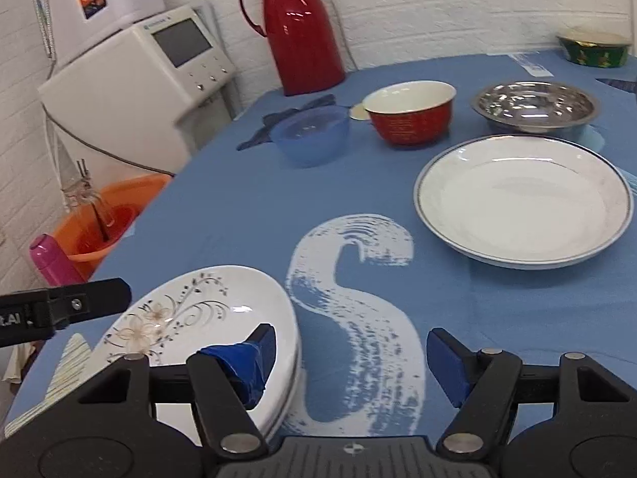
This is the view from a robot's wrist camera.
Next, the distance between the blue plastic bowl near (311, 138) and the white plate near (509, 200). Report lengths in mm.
227 millimetres

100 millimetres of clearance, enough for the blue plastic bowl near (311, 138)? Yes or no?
yes

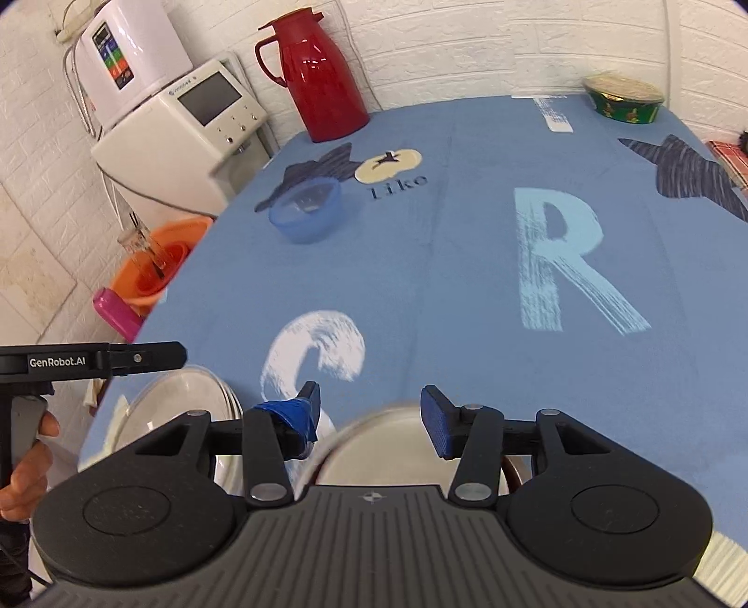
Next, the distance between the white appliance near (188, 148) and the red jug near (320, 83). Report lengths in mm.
319 millimetres

